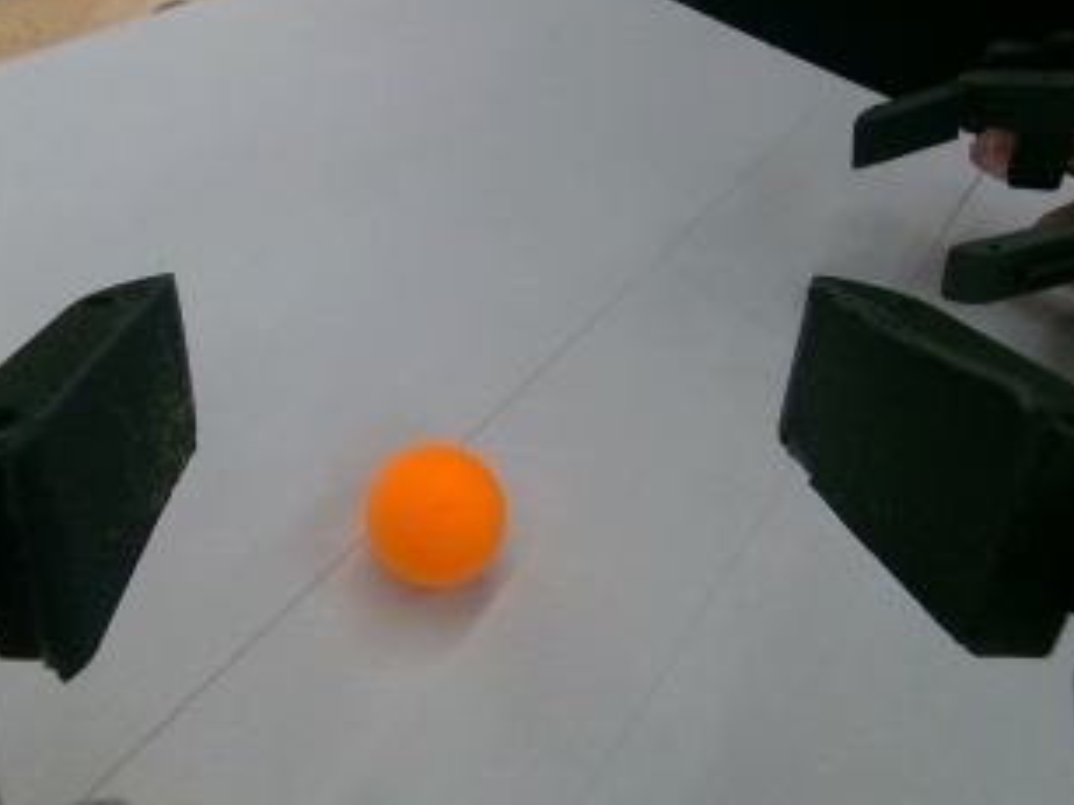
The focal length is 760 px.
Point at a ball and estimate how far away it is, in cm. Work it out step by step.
Pixel: (435, 512)
Edges: (435, 442), (435, 589)
Size in pixels = 589 − 442 = 147 px
True size ≈ 4.0 cm
Depth = focal length × true size / size in pixels = 760 × 4.0 / 147 = 20.7 cm
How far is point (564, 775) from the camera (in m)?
0.20
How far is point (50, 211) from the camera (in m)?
0.31
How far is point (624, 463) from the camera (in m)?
0.27
